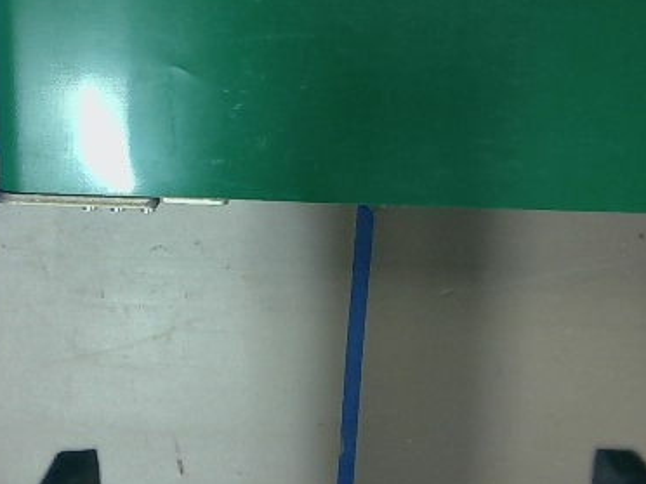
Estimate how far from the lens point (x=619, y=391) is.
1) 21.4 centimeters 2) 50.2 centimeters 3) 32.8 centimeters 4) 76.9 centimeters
2
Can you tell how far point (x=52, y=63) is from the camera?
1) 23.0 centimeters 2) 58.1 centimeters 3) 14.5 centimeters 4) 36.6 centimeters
4
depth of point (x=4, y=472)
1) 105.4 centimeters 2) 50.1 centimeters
2
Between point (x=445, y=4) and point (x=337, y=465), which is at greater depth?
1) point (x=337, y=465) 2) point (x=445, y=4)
1
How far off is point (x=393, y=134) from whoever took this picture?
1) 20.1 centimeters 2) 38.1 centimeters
2
